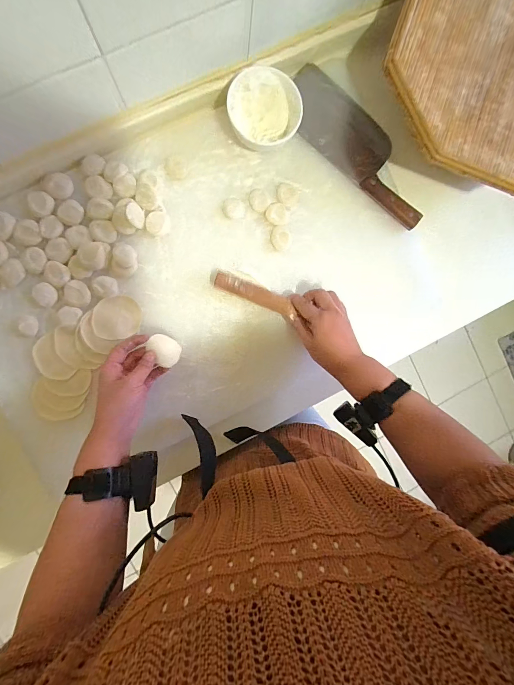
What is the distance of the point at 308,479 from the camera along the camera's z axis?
1.078 feet

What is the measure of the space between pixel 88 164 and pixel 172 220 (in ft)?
0.502

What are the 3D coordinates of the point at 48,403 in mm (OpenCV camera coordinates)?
(-346, 102, 519)

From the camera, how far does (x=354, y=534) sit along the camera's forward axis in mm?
244

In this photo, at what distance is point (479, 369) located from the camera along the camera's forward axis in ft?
4.769

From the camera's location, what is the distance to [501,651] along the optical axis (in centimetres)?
16.5

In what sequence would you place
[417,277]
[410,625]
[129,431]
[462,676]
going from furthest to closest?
1. [417,277]
2. [129,431]
3. [410,625]
4. [462,676]

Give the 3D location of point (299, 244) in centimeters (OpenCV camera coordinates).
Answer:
(7.4, -16.9, 54.1)

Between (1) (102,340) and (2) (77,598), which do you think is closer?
(2) (77,598)

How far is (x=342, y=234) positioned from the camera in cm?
55.2

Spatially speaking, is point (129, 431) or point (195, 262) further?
point (195, 262)

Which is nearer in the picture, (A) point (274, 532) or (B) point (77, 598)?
(A) point (274, 532)

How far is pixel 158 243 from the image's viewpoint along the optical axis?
517 millimetres

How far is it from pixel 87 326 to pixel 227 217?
29.2 centimetres

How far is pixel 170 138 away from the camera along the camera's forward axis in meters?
0.516

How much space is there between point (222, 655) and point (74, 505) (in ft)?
0.878

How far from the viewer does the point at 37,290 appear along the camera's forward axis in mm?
504

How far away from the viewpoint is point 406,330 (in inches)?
24.37

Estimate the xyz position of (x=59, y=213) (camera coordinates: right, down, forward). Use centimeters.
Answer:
(-31.7, -20.7, 50.2)

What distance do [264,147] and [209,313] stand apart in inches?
10.94

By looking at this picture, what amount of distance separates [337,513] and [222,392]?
1.015ft

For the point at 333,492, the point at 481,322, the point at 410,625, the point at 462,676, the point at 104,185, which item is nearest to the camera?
the point at 462,676

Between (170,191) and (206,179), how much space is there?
0.211 feet
